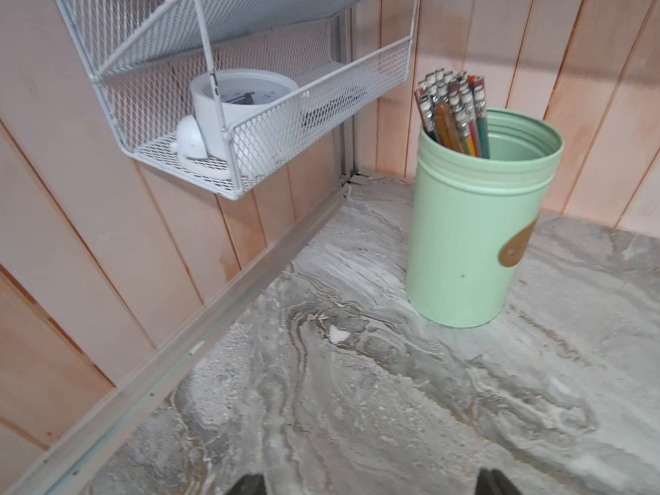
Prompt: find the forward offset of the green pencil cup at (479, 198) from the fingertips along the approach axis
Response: 17.9 cm

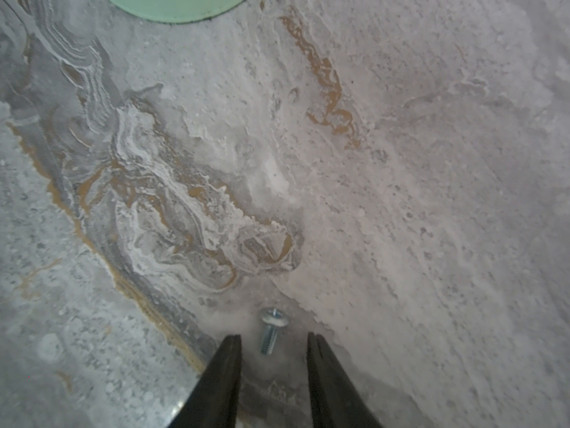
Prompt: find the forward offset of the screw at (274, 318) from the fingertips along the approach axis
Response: 0.8 cm

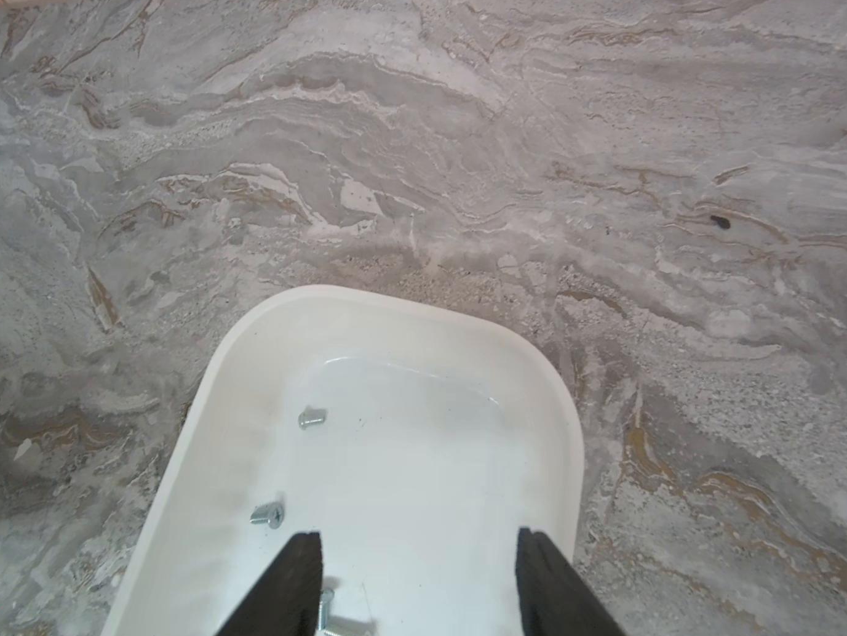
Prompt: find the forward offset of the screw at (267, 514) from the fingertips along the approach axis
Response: 9.2 cm

